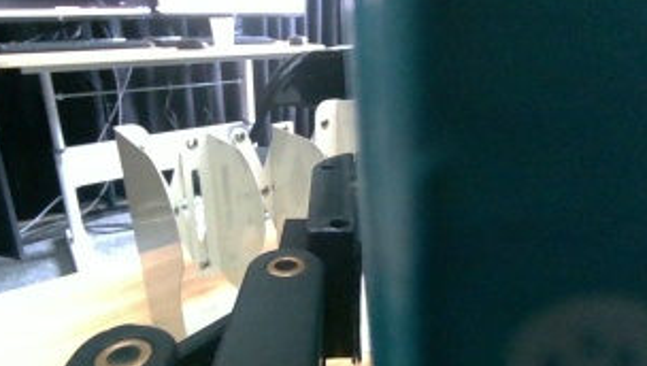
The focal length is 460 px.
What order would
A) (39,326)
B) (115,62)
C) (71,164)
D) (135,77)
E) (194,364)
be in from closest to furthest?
(194,364), (39,326), (115,62), (71,164), (135,77)

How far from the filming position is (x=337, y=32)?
236.9cm

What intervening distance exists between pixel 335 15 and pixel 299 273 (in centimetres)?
241.1

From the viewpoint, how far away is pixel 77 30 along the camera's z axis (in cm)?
162.8

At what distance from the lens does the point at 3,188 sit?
1406 millimetres

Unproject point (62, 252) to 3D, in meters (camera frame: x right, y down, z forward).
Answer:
(-0.977, 0.260, 1.747)

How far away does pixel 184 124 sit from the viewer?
207.2cm

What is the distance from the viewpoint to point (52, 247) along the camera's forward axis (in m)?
1.782

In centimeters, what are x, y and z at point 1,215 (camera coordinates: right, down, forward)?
(-99.6, 10.2, 144.1)

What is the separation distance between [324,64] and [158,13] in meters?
0.908

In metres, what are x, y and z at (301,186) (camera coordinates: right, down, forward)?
(-0.019, 0.003, 0.398)

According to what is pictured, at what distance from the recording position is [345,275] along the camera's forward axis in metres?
0.094

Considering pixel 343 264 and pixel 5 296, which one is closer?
pixel 343 264

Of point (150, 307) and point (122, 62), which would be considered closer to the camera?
point (150, 307)

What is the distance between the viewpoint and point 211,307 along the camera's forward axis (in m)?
0.414

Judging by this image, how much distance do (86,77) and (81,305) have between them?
5.354 feet

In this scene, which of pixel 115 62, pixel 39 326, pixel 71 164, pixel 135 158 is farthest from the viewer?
pixel 71 164

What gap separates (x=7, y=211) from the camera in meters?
1.429

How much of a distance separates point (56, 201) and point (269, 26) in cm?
116.9

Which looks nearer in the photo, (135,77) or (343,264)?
(343,264)

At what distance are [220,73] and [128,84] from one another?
38.8cm

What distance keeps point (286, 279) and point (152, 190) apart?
23.0cm

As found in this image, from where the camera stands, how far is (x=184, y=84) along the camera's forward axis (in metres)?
2.017
